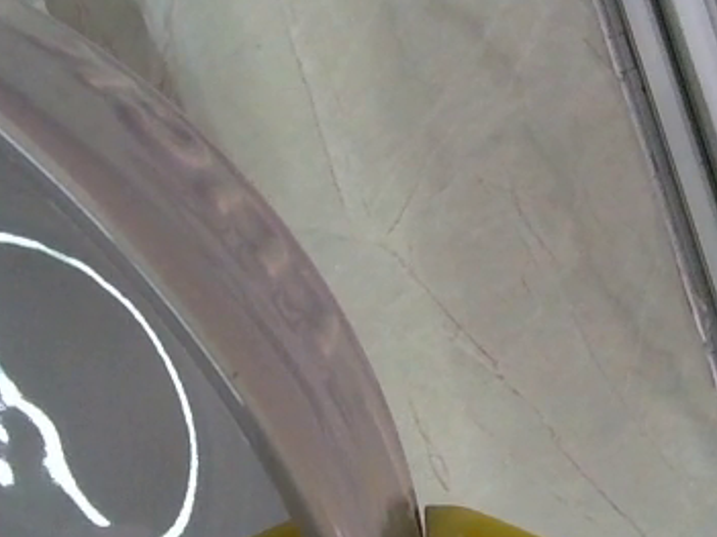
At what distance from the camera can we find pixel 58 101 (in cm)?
6.6

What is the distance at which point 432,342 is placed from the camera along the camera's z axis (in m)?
0.261

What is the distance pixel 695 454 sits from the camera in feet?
0.794

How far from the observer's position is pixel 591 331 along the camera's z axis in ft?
0.806

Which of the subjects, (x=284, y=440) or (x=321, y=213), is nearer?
(x=284, y=440)

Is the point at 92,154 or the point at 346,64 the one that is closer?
the point at 92,154

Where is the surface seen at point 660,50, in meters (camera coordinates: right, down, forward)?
(0.088, -0.064, 0.228)

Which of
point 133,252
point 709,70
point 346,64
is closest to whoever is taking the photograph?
point 133,252

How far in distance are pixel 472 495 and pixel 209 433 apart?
0.169 meters

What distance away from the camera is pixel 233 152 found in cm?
27.1

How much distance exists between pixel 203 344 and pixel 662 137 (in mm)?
204

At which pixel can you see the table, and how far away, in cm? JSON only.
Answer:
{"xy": [419, 66], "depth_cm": 24.9}

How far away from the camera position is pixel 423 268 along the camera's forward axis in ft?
0.846

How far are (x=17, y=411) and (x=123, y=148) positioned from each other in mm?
71

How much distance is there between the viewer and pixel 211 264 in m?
0.066

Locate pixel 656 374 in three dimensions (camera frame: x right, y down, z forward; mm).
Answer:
(91, 32, 242)

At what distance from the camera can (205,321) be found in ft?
0.201

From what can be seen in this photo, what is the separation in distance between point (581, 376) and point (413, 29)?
12.0cm
